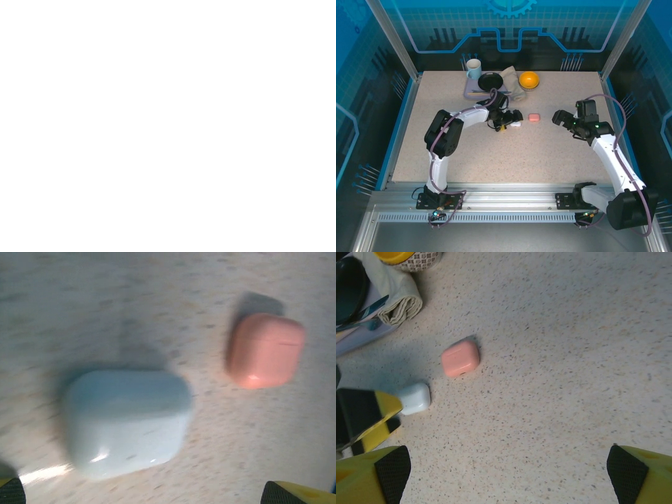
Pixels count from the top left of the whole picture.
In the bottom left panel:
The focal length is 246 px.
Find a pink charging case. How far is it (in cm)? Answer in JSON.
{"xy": [266, 349], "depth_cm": 13.4}
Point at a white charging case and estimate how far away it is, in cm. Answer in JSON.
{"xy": [126, 422], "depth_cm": 9.0}
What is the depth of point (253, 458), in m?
0.22
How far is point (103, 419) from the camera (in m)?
0.09
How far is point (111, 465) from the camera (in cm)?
9.4
